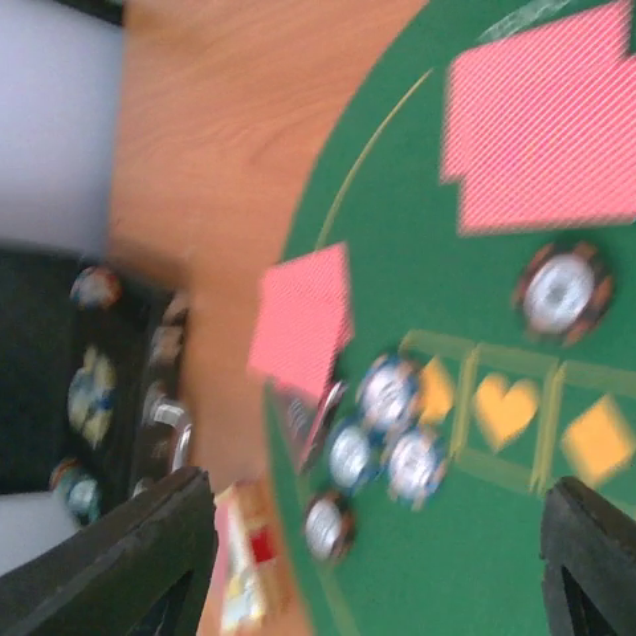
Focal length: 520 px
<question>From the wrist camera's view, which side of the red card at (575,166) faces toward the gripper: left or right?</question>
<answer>left</answer>
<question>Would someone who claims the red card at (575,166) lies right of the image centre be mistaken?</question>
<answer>no</answer>
